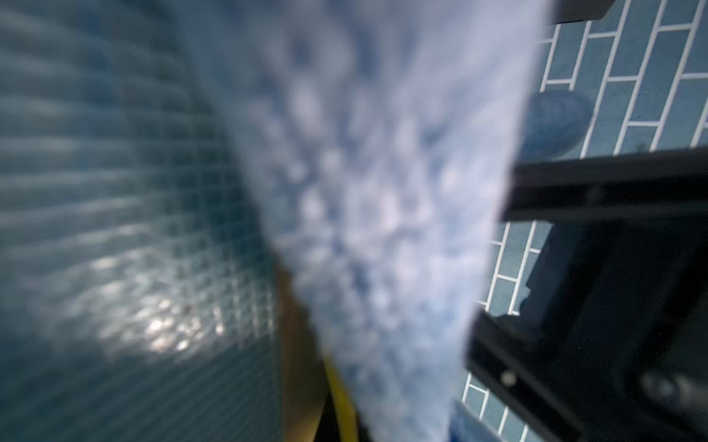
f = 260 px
The camera is separated from the spot at pixel (598, 146) by 17 inches.
A string stretched from the spot at pixel (639, 145) to the spot at pixel (609, 18) would measure 7 inches.
The distance from the spot at pixel (508, 245) to the spot at pixel (571, 88) is 10 inches.
